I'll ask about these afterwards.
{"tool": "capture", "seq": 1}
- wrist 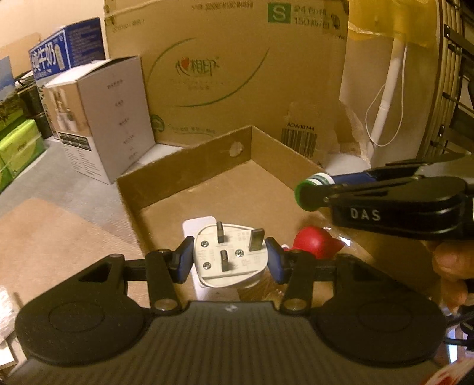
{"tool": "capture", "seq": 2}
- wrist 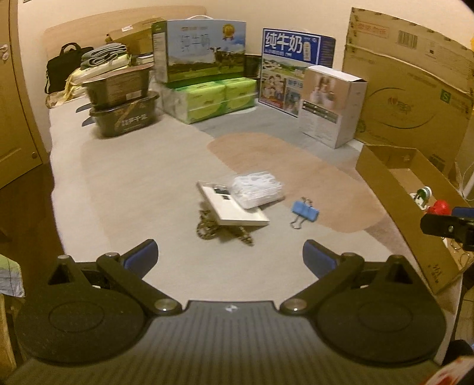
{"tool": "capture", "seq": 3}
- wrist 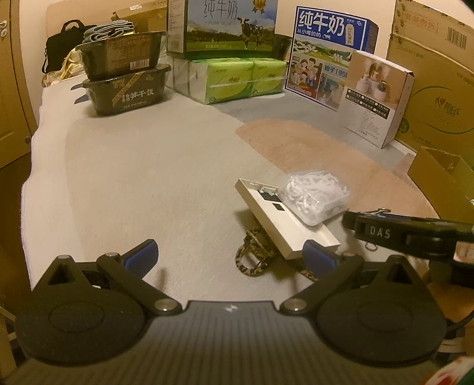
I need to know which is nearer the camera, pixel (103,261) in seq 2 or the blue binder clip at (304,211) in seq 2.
pixel (103,261) in seq 2
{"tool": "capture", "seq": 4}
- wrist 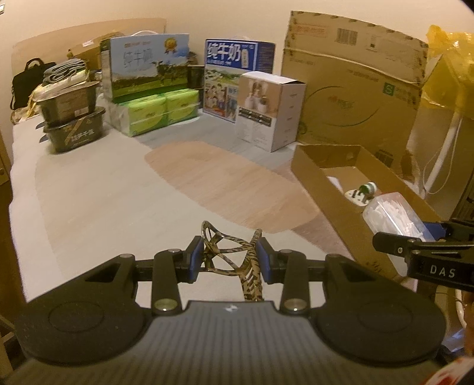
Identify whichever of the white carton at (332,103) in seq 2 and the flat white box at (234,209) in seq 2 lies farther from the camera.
white carton
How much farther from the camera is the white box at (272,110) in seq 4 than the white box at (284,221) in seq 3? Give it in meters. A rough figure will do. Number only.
0.31
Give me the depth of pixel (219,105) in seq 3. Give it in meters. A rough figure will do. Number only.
0.46
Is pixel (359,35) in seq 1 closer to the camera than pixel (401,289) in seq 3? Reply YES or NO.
NO.
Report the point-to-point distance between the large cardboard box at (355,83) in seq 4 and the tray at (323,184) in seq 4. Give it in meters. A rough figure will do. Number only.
0.30
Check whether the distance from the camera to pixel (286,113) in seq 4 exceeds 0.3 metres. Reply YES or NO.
YES.
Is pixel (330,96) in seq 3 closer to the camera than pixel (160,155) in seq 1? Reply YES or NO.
NO.
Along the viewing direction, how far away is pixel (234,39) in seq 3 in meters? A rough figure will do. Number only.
0.45
